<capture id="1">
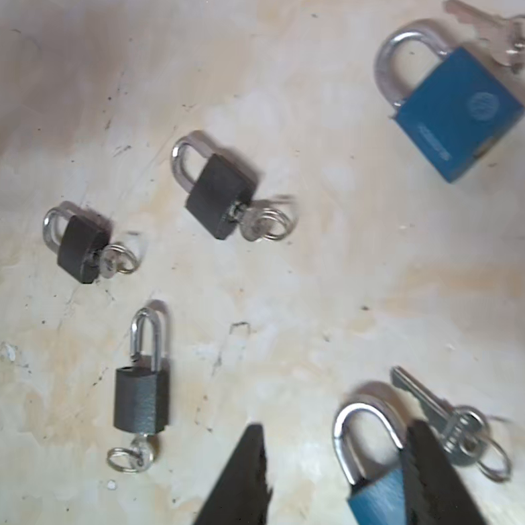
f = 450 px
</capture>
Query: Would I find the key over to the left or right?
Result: Right
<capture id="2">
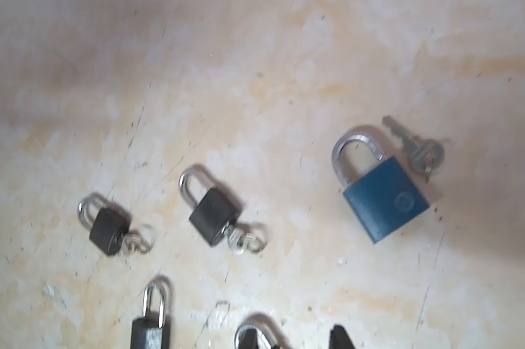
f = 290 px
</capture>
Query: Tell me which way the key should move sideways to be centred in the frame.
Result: Left
